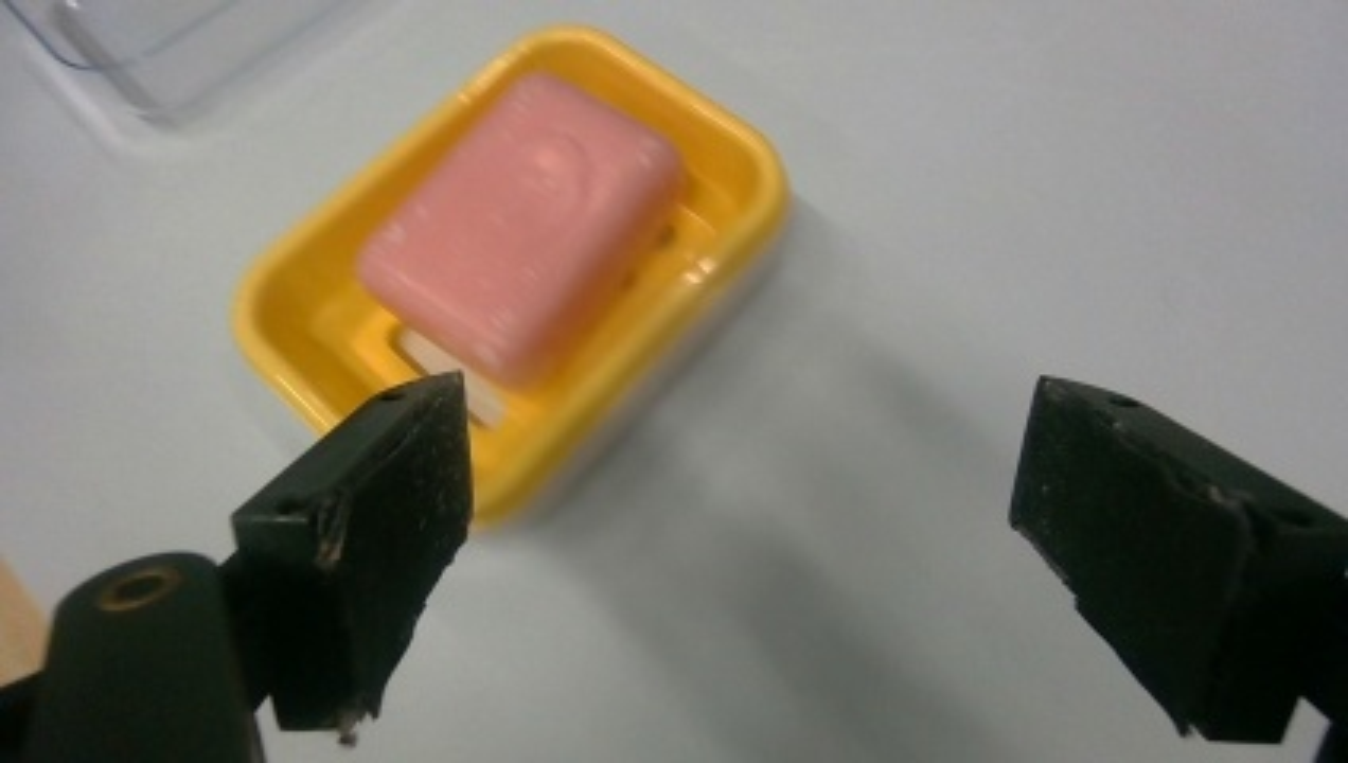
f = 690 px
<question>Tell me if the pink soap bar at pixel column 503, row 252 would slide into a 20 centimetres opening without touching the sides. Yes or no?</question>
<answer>yes</answer>
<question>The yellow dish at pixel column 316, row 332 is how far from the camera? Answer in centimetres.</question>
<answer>18 centimetres</answer>
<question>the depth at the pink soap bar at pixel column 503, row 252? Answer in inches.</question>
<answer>7 inches</answer>
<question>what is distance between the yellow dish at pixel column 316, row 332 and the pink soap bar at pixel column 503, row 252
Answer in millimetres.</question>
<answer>60 millimetres</answer>
